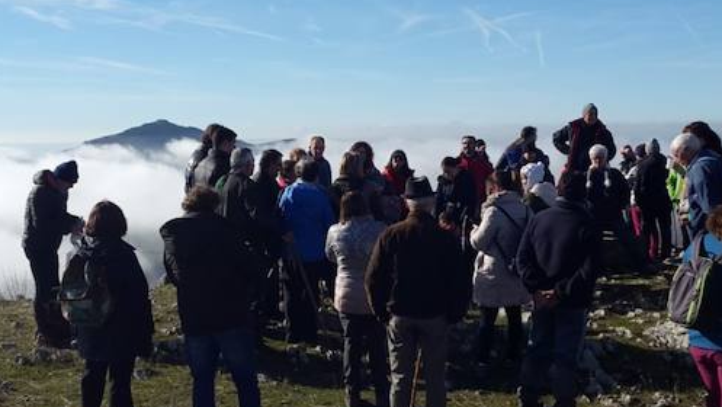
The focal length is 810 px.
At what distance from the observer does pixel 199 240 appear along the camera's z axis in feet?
22.9

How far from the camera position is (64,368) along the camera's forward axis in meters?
10.3

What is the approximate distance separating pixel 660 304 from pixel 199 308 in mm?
7627

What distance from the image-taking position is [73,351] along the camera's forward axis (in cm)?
1082

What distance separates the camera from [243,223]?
944cm

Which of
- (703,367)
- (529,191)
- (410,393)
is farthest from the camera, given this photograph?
(529,191)

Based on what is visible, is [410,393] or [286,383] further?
[286,383]

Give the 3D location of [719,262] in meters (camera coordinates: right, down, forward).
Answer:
(2.61, 0.43, 5.92)

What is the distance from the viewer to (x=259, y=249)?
9827mm

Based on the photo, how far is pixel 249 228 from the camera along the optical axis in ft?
31.0

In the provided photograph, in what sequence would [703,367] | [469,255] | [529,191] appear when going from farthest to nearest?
[469,255] > [529,191] > [703,367]

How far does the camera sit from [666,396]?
28.4ft

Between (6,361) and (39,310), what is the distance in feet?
2.68

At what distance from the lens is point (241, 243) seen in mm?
7144

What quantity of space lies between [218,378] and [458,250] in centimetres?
397

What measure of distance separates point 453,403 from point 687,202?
342 centimetres

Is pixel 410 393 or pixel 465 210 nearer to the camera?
pixel 410 393

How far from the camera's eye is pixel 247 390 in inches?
281

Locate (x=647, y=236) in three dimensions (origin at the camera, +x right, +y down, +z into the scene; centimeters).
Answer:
(514, 59, 1462)

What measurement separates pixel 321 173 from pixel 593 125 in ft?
16.3

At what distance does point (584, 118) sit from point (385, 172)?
3445 mm

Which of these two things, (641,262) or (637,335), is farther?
(641,262)

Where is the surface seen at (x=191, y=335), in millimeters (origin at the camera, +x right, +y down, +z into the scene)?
(-1488, 1150, 7024)
